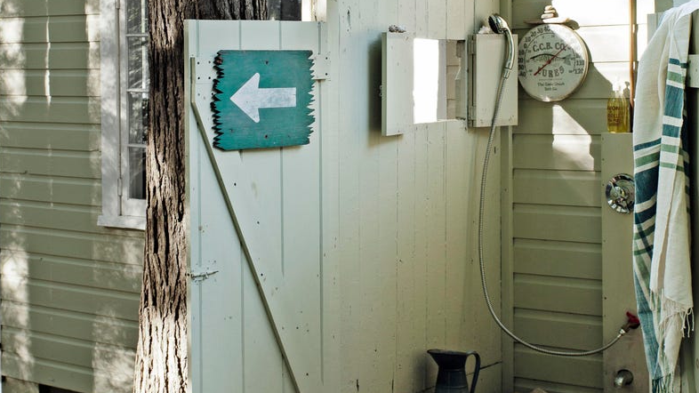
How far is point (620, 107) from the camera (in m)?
5.066
